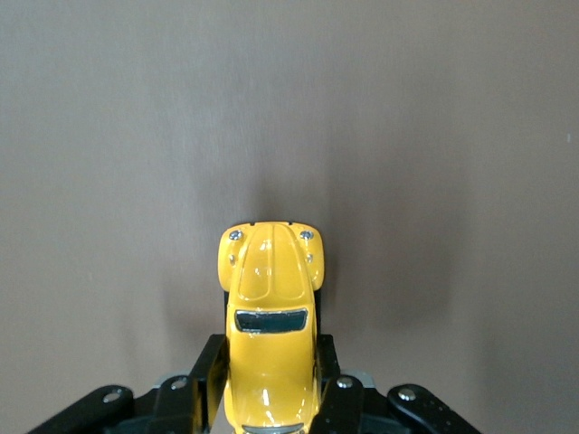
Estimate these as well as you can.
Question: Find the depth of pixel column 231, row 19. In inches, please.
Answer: About 6.2 inches from the camera.

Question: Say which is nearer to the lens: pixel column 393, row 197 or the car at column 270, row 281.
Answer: The car at column 270, row 281 sits closer.

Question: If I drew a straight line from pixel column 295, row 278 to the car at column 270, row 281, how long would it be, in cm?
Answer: Just about 1.0 centimeters.

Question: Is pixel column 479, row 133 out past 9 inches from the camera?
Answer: No

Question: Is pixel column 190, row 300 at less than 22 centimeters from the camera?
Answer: Yes

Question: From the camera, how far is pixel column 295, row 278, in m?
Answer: Somewhere near 0.145 meters.

